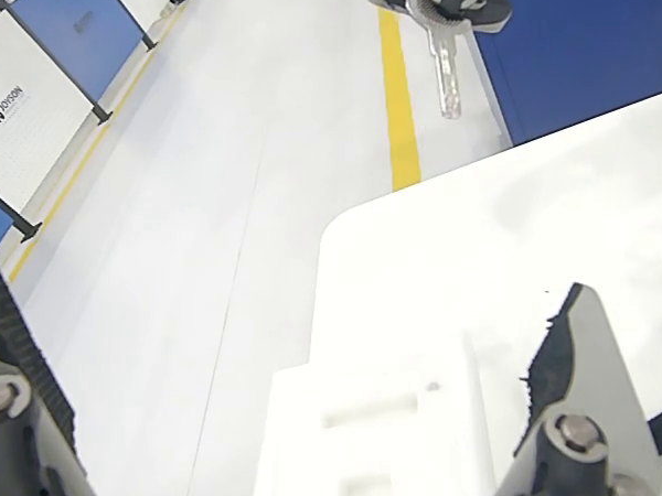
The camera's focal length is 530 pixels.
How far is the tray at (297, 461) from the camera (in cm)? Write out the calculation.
Physical span ~ 20.5 cm
Edge pixels: (254, 491), (488, 452)
Span in the image = sqrt((488 - 254)**2 + (491 - 452)**2) = 237 px
Depth = focal length * physical span / span in the image = 530 * 20.5 / 237 = 45.8 cm
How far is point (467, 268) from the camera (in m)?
0.57
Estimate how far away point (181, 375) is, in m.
1.67
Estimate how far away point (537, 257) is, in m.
0.53
